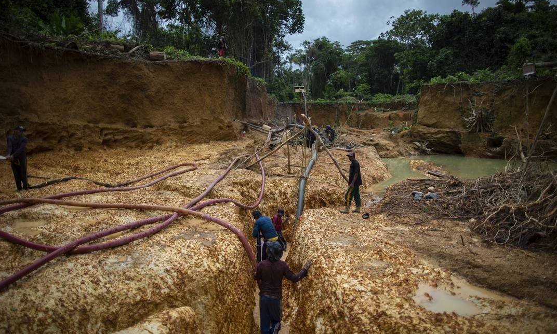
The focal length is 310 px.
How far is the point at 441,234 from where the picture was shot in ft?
17.1

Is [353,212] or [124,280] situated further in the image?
[353,212]

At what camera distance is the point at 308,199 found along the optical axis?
8328 millimetres

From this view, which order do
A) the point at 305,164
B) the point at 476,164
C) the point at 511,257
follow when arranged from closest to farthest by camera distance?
the point at 511,257 < the point at 305,164 < the point at 476,164

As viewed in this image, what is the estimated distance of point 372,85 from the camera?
40.0 meters

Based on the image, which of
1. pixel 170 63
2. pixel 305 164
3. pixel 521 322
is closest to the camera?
pixel 521 322

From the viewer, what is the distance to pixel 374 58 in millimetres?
39202

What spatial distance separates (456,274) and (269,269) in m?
2.38

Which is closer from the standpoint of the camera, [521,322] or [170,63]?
[521,322]

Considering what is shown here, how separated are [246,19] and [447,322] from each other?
24.5m

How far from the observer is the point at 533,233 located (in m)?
4.55

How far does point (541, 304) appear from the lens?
3248mm

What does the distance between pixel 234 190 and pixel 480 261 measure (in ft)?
16.0

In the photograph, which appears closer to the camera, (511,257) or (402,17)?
(511,257)

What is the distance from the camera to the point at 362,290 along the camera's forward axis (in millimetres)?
3691

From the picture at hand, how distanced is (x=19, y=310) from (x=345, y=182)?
8.20 m

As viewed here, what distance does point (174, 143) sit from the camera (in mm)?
11659

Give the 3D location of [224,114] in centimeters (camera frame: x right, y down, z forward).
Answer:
(-227, -220, 1301)

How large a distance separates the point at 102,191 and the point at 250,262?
339 cm

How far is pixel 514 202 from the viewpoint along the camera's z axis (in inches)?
207

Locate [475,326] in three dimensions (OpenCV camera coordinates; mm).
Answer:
(1951, 1581, 3086)

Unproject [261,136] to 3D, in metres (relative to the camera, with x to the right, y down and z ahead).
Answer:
(-0.82, -1.46, 14.70)

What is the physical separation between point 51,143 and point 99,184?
394 centimetres
